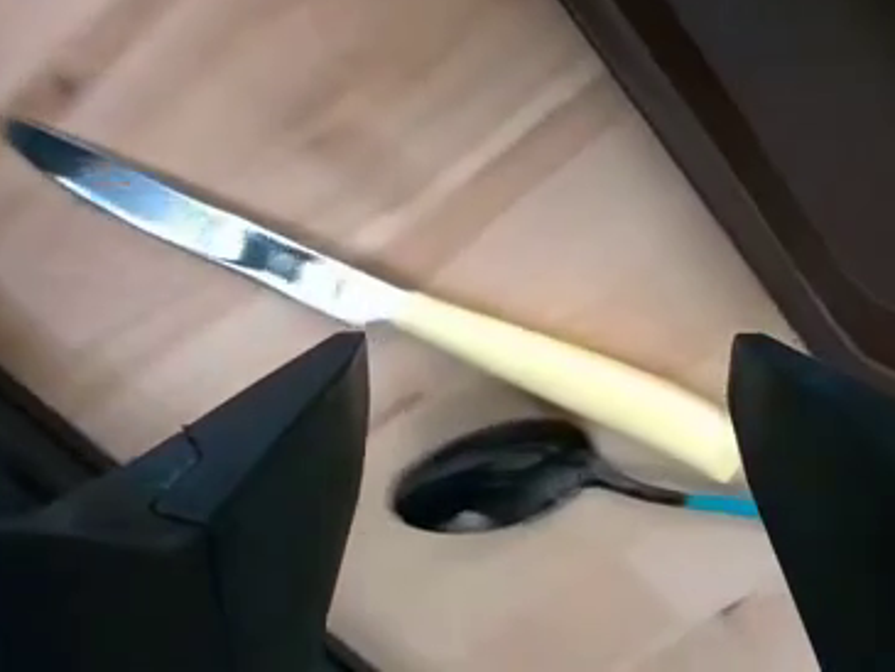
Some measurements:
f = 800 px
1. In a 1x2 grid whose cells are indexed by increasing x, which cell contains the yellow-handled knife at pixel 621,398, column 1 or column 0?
Column 1.
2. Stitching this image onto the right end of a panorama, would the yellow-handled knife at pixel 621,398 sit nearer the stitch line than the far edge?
No.
